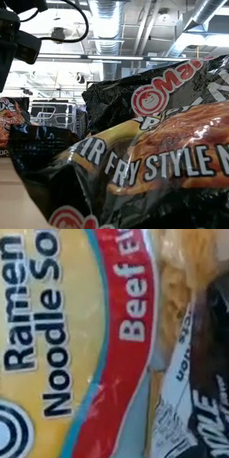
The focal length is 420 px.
What's the camera's distance to the beef-flavour packet seen at (x=0, y=338) (cm)? Round it. Answer: 13cm
How distant is point (x=173, y=305) from the beef-flavour packet seen at (x=0, y=338) (cm)? Round it. Answer: 5cm
Could you estimate how far point (x=220, y=271) is from the camera (cm)? Round it. Answer: 18cm
Please tell me the depth of point (x=216, y=338) as seen from the camera. In cm, please. Round it. Answer: 13cm
Give the 3D distance separating point (x=80, y=389) and point (x=112, y=243). In cm, please. Round it. Answer: 5cm
Depth reading at point (x=112, y=243) (cm)? Round it. Answer: 13cm
